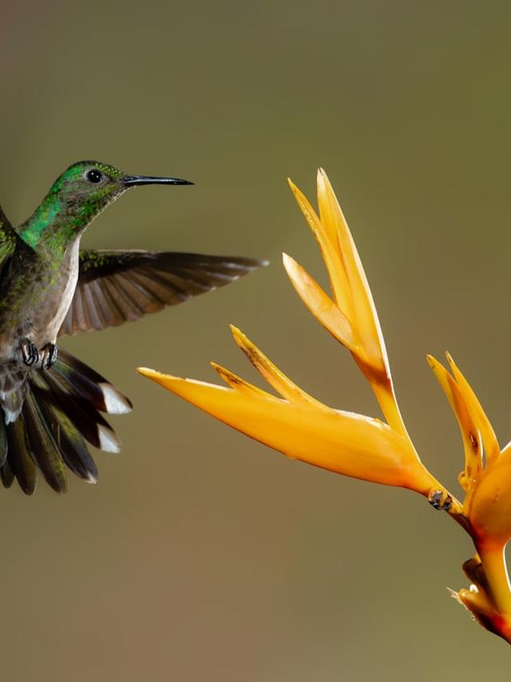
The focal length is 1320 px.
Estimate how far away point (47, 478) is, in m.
0.448
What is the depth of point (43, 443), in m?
0.452
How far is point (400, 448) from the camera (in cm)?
32.5
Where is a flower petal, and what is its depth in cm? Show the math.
Location: (308, 432)
Opposite edges: (138, 370), (435, 483)
Size in pixels = √((435 - 138)² + (483 - 370)²) = 318 px
Physical size ≈ 7.8 cm
Distance from the camera = focal length × physical size / size in pixels = 1320 × 7.8 / 318 = 32.4 cm
